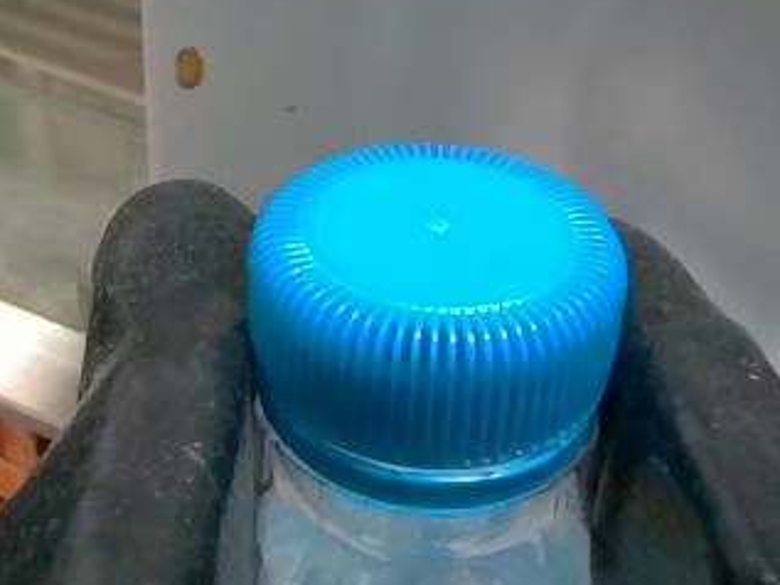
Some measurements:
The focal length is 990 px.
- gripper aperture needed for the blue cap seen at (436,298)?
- about 0.026 m
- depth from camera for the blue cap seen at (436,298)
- about 0.066 m
